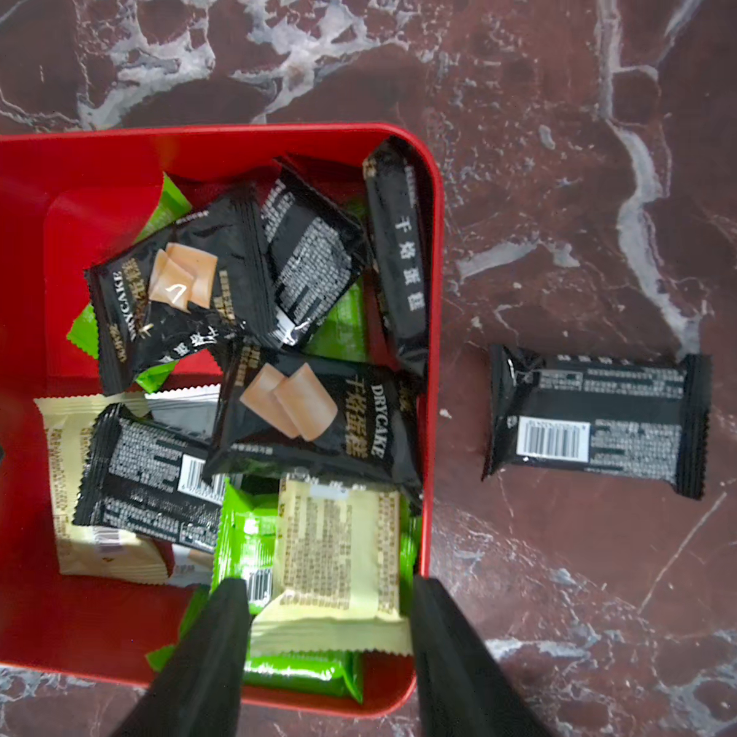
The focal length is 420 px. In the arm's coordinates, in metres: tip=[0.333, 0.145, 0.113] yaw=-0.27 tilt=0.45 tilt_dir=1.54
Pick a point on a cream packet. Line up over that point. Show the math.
Cream packet: pixel (338, 556)
Spot straight below the gripper: (345, 513)
Gap right in the image ≈ -0.002 m
Gap up in the image ≈ -0.012 m
Image right, in the arm's axes = (cos(yaw), sin(yaw)) = (cos(-0.27), sin(-0.27)) = (0.964, -0.267)
Image up, in the arm's axes = (-sin(yaw), cos(yaw)) = (0.267, 0.964)
Move = gap right · image right + gap up · image up = -0.002 · (0.964, -0.267) + (-0.012) · (0.267, 0.964) = (-0.005, -0.011) m
Target = tip + move = (0.333, 0.145) + (-0.005, -0.011) = (0.328, 0.134) m
Length of the move = √((-0.005)² + (-0.011)²) = 0.012 m
Already lined up (within 0.02 m)? 0.012 < 0.02, so yes
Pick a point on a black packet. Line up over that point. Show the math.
Black packet: pixel (596, 414)
Spot straight below the gripper: (345, 513)
Gap right in the image ≈ 0.098 m
Gap up in the image ≈ 0.030 m
Image right, in the arm's axes = (cos(yaw), sin(yaw)) = (cos(-0.27), sin(-0.27)) = (0.964, -0.267)
Image up, in the arm's axes = (-sin(yaw), cos(yaw)) = (0.267, 0.964)
Move = gap right · image right + gap up · image up = 0.098 · (0.964, -0.267) + 0.030 · (0.267, 0.964) = (0.102, 0.003) m
Target = tip + move = (0.333, 0.145) + (0.102, 0.003) = (0.435, 0.148) m
Length of the move = √(0.102² + 0.003²) = 0.102 m
Already lined up (within 0.02 m)? 0.102 ≥ 0.02, so no
